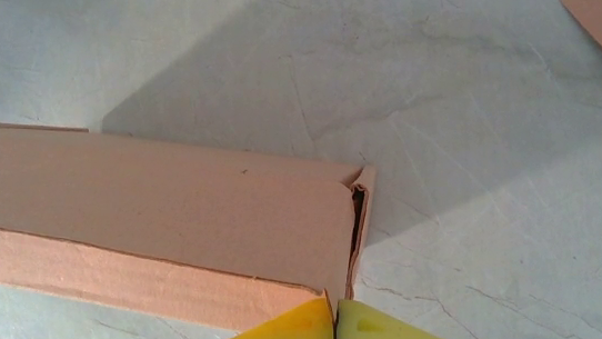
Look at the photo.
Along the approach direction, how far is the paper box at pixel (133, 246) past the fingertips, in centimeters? I'd say 1.4cm.
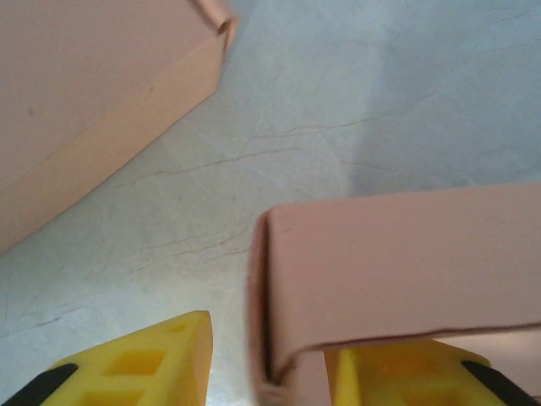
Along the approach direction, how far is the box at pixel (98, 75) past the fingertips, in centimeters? I'd say 2.0cm.
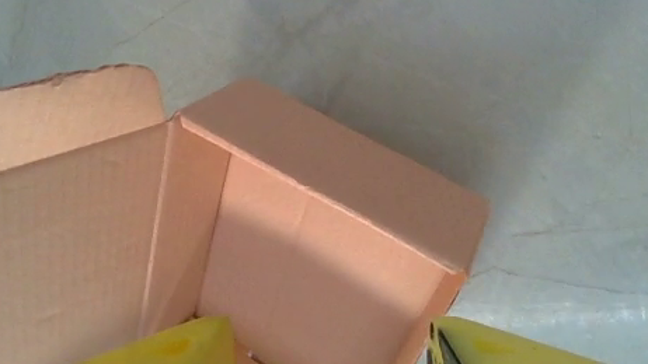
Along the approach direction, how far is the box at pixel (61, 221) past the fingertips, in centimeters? I'd say 7.1cm.
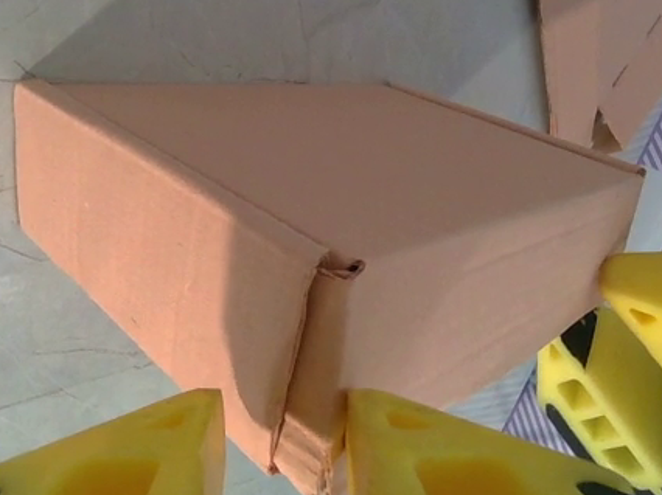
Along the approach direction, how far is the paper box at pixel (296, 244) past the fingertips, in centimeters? I'd say 0.8cm.
